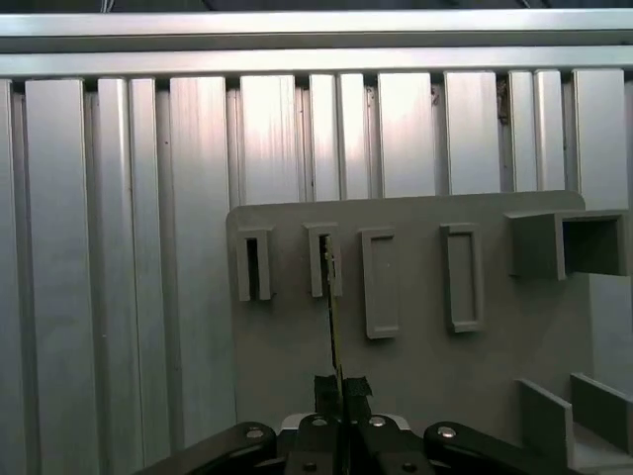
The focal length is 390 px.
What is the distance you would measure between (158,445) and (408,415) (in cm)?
14.3

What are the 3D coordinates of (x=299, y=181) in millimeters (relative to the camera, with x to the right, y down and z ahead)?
(-9, -35, 225)

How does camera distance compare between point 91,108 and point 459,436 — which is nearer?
point 459,436

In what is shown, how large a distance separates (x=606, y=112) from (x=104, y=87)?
0.969 ft

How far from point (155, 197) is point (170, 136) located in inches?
1.44

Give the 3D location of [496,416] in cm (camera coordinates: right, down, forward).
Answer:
(10.4, 9.9, 22.3)

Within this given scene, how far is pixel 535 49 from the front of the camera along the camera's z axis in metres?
0.231

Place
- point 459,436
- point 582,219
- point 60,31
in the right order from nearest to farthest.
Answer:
point 459,436 → point 582,219 → point 60,31

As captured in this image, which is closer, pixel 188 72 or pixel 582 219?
pixel 582 219

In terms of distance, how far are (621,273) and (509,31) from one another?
150mm

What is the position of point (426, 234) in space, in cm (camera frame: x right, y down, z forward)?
(6.3, -0.5, 22.0)

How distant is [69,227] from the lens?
0.218m

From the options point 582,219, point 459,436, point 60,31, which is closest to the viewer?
point 459,436

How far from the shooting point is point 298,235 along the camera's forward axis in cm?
21.7

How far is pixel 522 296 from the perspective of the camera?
0.734 ft

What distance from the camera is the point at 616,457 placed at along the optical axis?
7.47 inches

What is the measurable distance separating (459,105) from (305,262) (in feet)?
0.424

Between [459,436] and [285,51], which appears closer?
[459,436]

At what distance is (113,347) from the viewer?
0.219 metres

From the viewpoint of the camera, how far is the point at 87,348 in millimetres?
218

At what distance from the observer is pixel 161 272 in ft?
0.726

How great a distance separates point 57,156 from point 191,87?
0.277 ft

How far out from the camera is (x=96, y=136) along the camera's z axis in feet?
0.733
